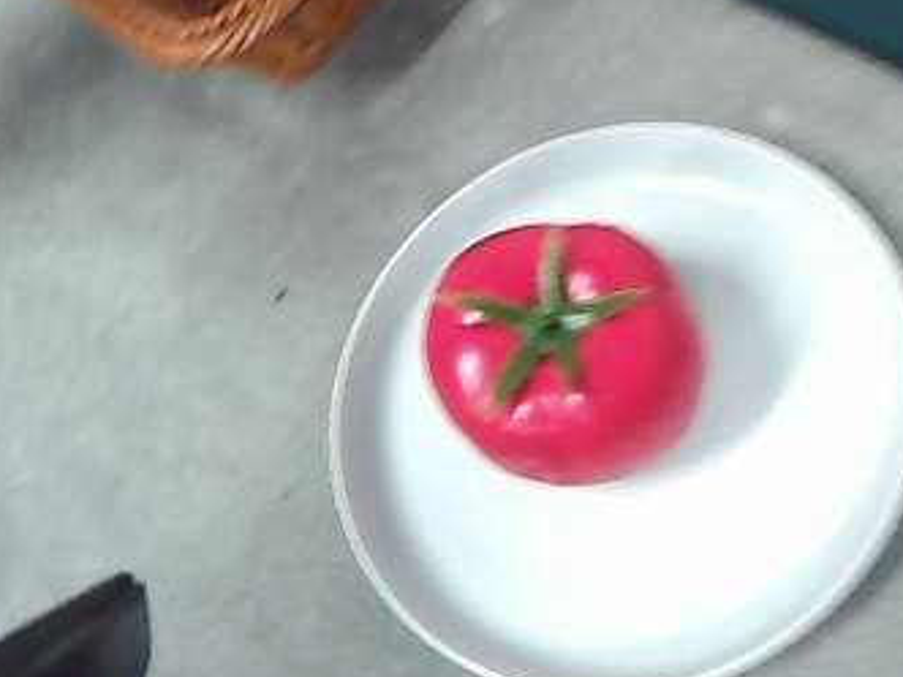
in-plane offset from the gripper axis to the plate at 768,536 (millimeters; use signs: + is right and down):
56, 116
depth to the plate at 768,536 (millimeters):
354
